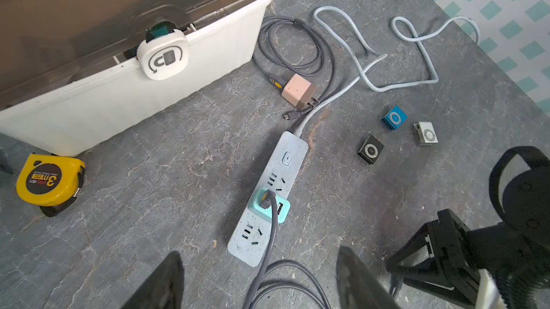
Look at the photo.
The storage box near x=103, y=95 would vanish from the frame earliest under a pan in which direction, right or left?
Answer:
right
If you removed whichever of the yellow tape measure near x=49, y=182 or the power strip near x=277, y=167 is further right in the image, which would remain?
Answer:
the yellow tape measure
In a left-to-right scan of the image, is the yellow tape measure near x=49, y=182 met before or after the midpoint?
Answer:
before
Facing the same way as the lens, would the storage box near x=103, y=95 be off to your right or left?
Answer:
left
